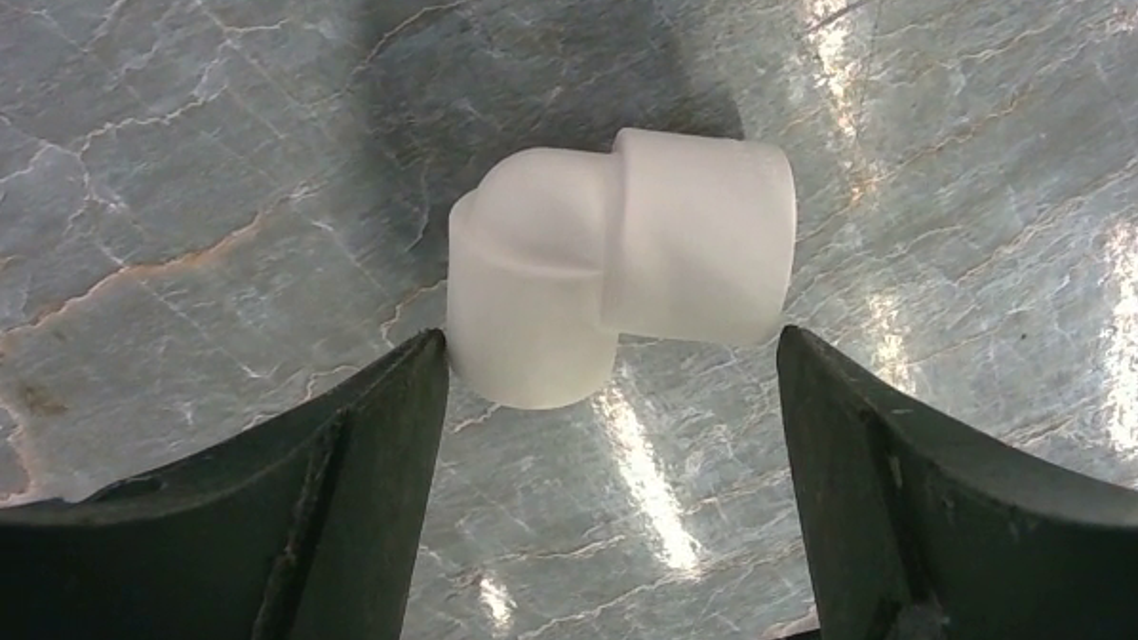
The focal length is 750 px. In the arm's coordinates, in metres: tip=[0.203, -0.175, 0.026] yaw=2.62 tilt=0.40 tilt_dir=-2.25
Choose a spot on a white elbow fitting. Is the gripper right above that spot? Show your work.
White elbow fitting: pixel (661, 239)
Spot straight below the gripper: (611, 345)
Offset right in the picture ≈ 0.007 m
Offset up in the picture ≈ 0.032 m
Picture right, in the arm's axes = (cos(yaw), sin(yaw)) = (cos(2.62), sin(2.62)) = (-0.867, 0.498)
Picture up, in the arm's axes = (-sin(yaw), cos(yaw)) = (-0.498, -0.867)
Move = offset right × picture right + offset up × picture up = 0.007 × (-0.867, 0.498) + 0.032 × (-0.498, -0.867) = (-0.022, -0.024) m
New position = tip + move = (0.203, -0.175) + (-0.022, -0.024) = (0.181, -0.199) m
Distance to move = √((-0.022)² + (-0.024)²) = 0.033 m
Lined up (within 0.02 m)? 0.033 ≥ 0.02, so no
